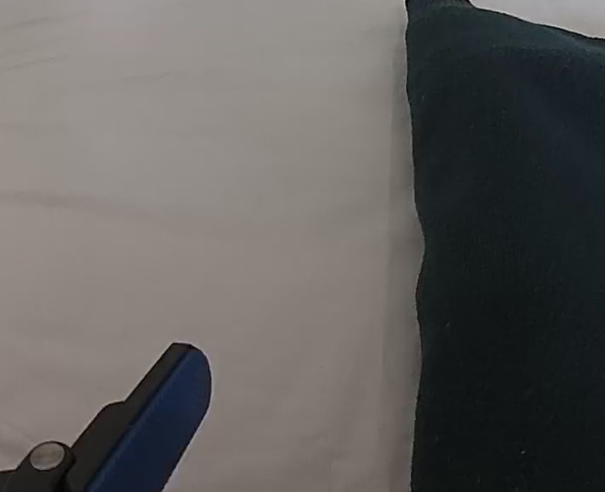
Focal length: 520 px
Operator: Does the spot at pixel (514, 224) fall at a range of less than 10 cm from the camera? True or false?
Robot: false
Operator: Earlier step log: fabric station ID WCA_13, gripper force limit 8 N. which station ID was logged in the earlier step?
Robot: The logged station ID was WCA_13.
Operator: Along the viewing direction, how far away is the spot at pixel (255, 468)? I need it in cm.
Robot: 18.9
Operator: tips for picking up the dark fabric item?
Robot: Pinch it gently near its edge and lift slowly so it doesn't drag the pale fabric along.
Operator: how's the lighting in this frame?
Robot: It's fairly dim and flat, with the dark areas losing most of their detail.
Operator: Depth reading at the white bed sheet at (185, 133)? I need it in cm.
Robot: 30.0
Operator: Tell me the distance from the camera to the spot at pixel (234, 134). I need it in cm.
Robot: 29.1
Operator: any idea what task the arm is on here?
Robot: Probably handling or arranging fabric, though nothing is being gripped in view so it's not certain.
